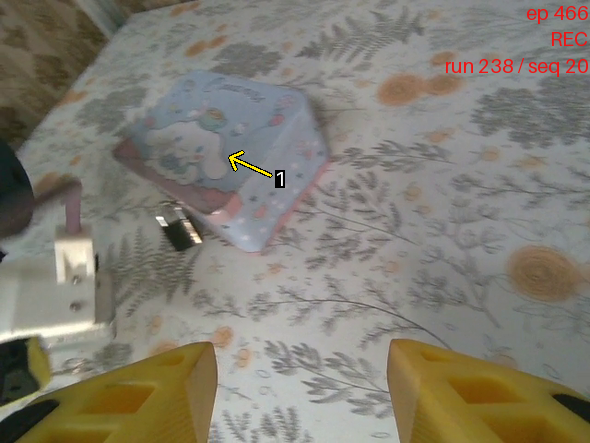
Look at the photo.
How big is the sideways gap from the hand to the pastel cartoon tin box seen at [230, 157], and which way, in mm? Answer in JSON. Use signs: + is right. {"right_mm": -53}
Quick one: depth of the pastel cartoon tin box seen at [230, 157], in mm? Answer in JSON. {"result_mm": 286}
